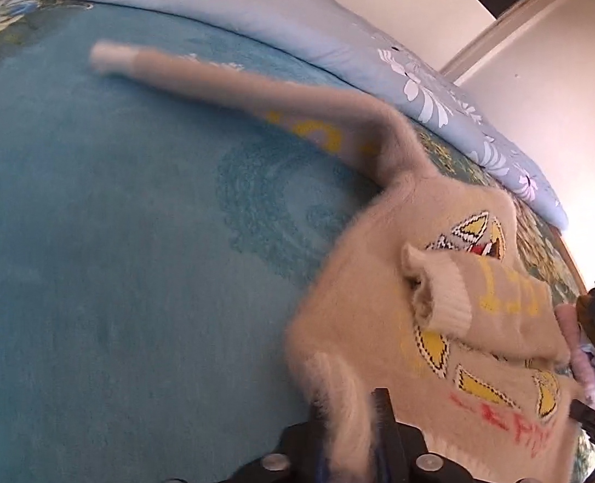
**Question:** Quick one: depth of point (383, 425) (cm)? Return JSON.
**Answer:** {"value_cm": 8.7}

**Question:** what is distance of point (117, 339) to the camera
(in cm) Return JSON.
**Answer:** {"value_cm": 13.7}

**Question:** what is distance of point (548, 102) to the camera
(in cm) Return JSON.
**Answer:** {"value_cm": 202.4}

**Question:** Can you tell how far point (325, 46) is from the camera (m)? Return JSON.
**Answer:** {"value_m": 0.483}

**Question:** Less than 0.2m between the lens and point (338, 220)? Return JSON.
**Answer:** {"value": false}

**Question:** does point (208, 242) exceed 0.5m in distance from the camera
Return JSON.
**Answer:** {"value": false}

